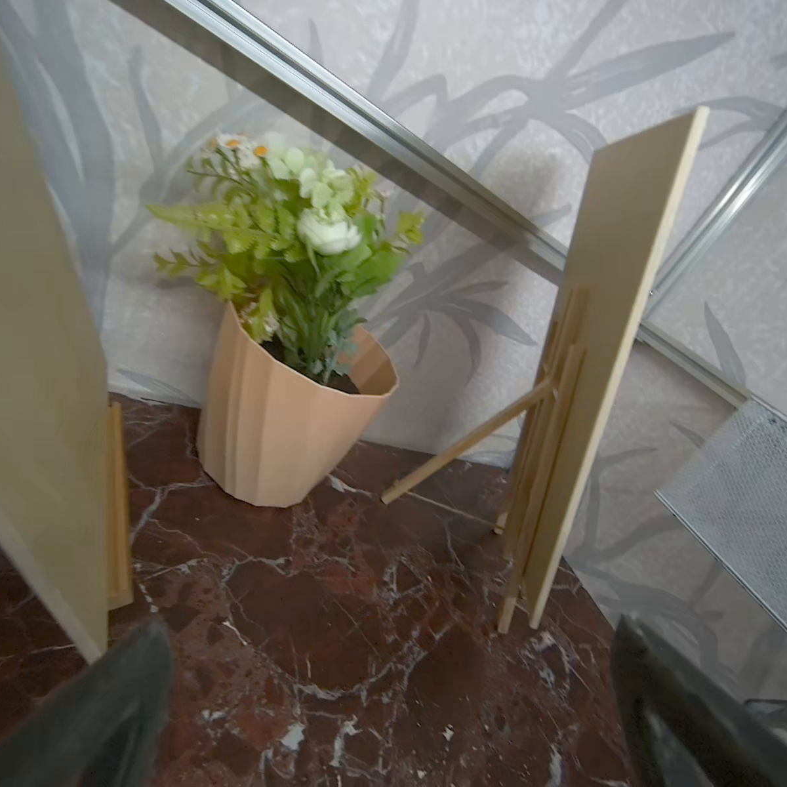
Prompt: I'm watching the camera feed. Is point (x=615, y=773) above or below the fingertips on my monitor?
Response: below

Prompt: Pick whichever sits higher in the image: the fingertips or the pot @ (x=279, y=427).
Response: the pot @ (x=279, y=427)

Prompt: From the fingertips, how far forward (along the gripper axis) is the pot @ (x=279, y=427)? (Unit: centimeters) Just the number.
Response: 30.6

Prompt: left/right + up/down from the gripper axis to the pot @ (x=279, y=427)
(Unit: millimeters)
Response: left: 105 / down: 135

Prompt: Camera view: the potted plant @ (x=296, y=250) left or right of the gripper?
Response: left

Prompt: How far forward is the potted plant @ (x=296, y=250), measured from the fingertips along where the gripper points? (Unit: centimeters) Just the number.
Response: 30.4

